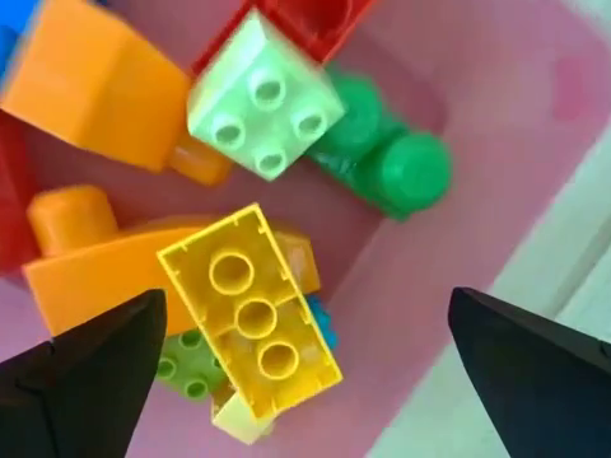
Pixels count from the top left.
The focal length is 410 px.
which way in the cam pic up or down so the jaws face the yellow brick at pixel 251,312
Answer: down
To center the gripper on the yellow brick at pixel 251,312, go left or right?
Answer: left
